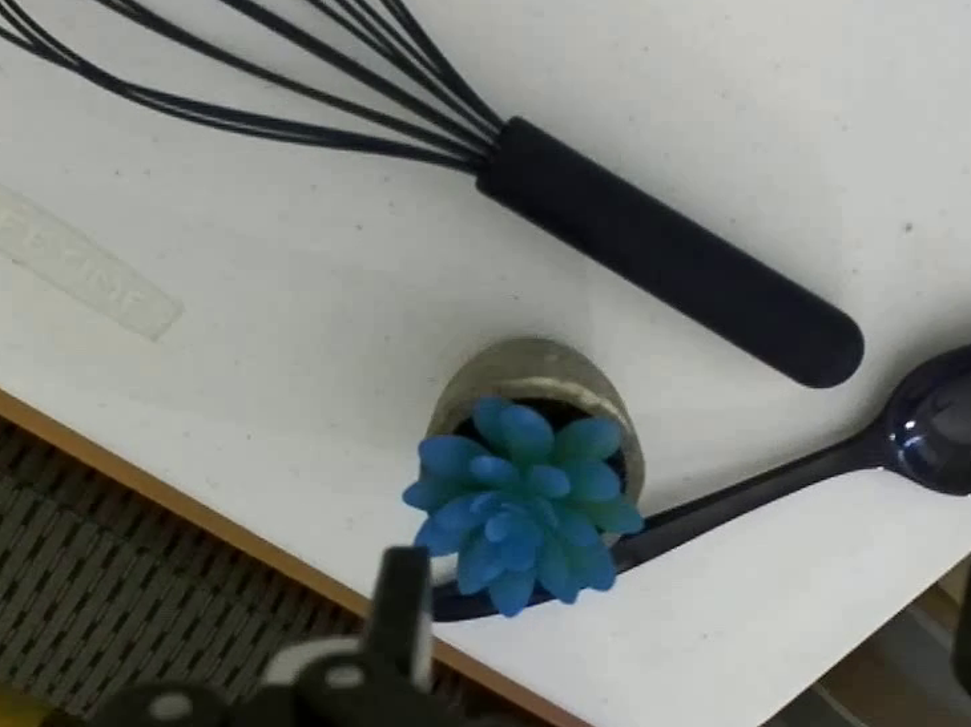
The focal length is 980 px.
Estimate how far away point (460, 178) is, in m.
0.278
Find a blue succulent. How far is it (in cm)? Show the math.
Pixel: (519, 489)
Edge pixels: (424, 525), (618, 478)
Span in pixels = sqrt((618 - 424)^2 + (525 - 478)^2) = 200 px
Real span ≈ 5.2 cm
Distance from the camera = focal length * real span / span in pixels = 980 * 5.2 / 200 = 25.5 cm
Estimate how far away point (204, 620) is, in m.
0.440
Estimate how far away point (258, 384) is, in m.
0.310
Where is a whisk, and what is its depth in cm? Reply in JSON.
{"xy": [543, 181], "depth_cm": 25.7}
